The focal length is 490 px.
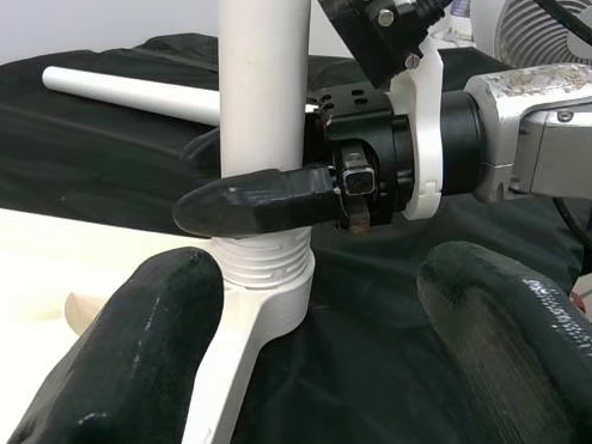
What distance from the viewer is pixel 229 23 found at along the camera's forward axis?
19.4 centimetres

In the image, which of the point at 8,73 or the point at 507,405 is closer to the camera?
the point at 507,405

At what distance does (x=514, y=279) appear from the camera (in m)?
0.08

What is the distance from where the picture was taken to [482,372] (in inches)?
3.07

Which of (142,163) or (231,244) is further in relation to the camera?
(142,163)

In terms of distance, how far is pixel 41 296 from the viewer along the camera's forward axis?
253 mm

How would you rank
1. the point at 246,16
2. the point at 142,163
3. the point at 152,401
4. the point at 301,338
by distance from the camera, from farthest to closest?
1. the point at 142,163
2. the point at 301,338
3. the point at 246,16
4. the point at 152,401

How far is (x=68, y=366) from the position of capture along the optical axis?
6.2 centimetres

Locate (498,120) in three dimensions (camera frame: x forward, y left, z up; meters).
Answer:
(0.211, -0.086, 0.043)

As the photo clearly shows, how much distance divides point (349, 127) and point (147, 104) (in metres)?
0.28

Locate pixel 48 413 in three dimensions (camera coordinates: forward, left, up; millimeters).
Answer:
(56, 29, -23)

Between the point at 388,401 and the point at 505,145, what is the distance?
0.13 meters

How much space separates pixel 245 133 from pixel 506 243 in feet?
0.79

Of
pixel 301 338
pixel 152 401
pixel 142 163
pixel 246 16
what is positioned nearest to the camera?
pixel 152 401

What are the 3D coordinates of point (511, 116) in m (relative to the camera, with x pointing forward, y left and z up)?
(0.210, -0.091, 0.045)

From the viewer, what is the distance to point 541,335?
65 millimetres

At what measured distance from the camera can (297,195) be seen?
0.21 meters

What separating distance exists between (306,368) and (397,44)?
6.22 inches

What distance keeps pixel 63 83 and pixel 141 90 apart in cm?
10.8

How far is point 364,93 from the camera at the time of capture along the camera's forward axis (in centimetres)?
23.4

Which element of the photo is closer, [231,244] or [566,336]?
[566,336]

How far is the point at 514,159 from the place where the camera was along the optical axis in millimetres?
222
